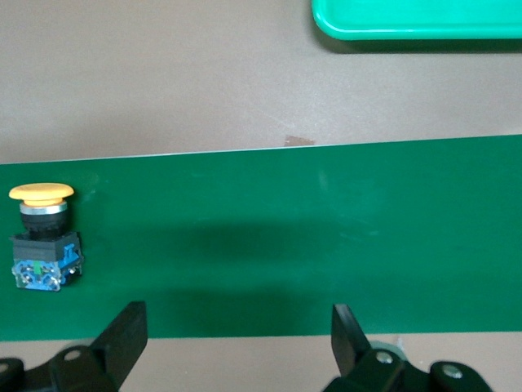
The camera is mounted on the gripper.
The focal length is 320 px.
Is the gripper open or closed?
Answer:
The gripper is open, with its two fingers spread well apart.
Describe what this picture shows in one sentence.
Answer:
A push-button switch with a yellow mushroom-shaped top and a blue and black body lies on a wide green strip, with part of a bright green tray-like object at the top right and two black gripper fingers at the bottom.
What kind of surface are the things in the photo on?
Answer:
They are on a plain beige-grey surface with a wide, flat green strip running across it.
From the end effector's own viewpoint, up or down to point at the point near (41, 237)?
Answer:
up
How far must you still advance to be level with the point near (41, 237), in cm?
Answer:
8
